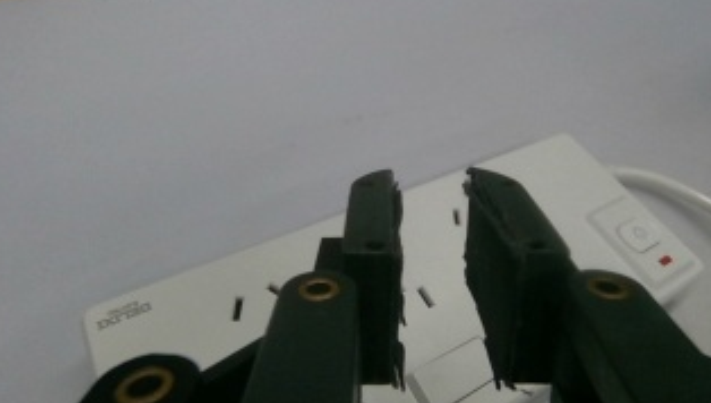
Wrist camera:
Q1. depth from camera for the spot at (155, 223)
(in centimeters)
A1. 20.3

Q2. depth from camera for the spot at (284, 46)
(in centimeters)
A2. 28.5

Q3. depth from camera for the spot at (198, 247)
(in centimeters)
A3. 19.7

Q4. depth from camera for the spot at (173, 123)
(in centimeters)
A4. 23.8

